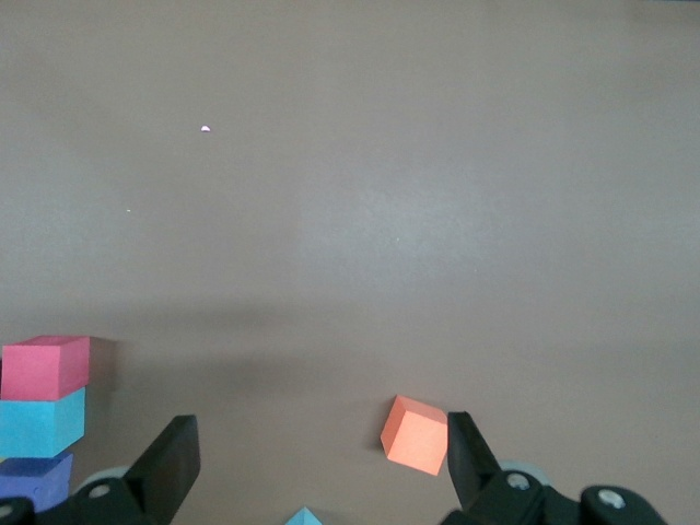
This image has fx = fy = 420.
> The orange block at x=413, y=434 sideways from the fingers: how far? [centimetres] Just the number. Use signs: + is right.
+8.3
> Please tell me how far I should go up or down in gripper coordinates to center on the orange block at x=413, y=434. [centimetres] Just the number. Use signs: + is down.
+16.9
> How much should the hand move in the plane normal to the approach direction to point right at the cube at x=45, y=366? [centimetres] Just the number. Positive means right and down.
-31.4, +8.2
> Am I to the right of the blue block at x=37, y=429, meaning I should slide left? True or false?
True
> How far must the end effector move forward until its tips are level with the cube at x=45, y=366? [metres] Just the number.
0.279
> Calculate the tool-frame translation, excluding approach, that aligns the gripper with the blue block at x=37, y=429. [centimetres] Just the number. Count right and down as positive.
-32.3, +14.8
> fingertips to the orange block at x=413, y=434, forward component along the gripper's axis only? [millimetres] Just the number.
296
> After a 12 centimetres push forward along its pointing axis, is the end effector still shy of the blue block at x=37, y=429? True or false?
True
